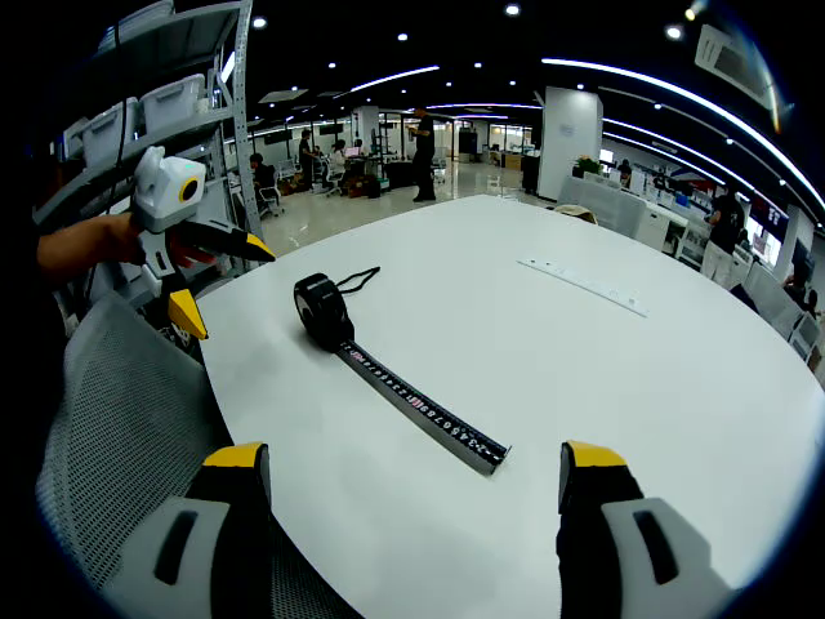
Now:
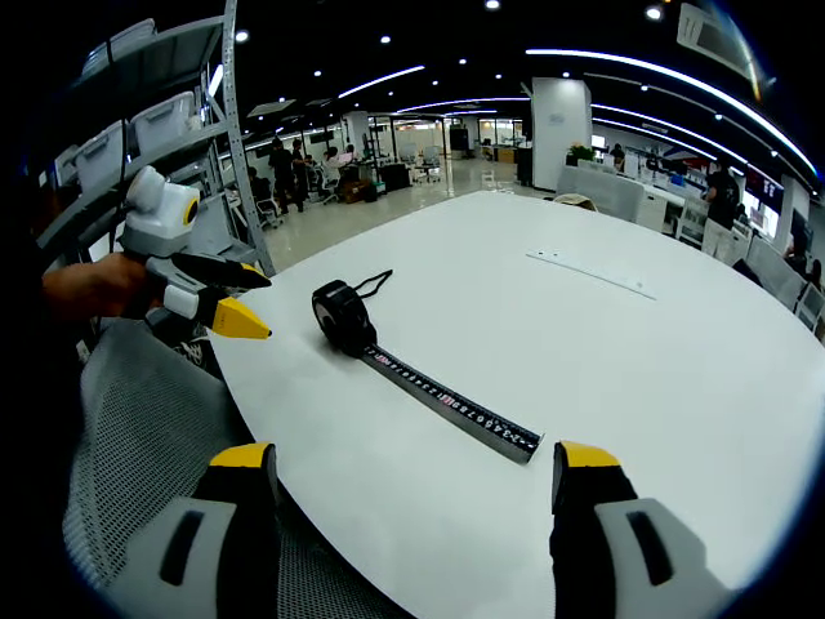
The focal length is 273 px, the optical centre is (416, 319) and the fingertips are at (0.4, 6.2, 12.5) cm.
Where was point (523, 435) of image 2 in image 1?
[490, 446]
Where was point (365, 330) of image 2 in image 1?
[342, 325]
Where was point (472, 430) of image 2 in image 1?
[439, 436]
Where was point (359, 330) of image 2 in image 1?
[336, 325]
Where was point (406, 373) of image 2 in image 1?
[379, 372]
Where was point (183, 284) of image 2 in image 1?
[155, 267]
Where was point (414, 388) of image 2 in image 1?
[385, 388]
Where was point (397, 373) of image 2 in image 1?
[370, 371]
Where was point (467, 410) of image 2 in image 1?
[434, 415]
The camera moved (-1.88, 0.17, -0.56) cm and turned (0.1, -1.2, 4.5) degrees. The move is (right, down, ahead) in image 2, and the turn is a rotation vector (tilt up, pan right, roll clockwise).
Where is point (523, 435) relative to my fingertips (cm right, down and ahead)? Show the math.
Match in image 1: (490, 446)
Lens distortion: too large to triangulate
Depth by eye ≈ 21.8 cm
Right of the camera ≈ 9.8 cm
Down from the camera ≈ 10.5 cm
From the fingertips = (right, down, depth) - fingertips = (9.8, 10.5, 21.8) - (0.4, 6.2, 12.5) = (9.4, 4.3, 9.3) cm
Between the fingers? no
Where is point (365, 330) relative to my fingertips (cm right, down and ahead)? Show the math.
Match in image 1: (342, 325)
Lens distortion: too large to triangulate
Depth by eye ≈ 33.4 cm
Right of the camera = (x - centre x) * depth / focal length = (365 - 416) * 33.4 / 273 = -6.2 cm
Down from the camera = (y - centre y) * depth / focal length = (330 - 319) * 33.4 / 273 = 1.3 cm
From the fingertips = (right, down, depth) - fingertips = (-6.2, 1.3, 33.4) - (0.4, 6.2, 12.5) = (-6.6, -4.9, 20.9) cm
Between the fingers? no
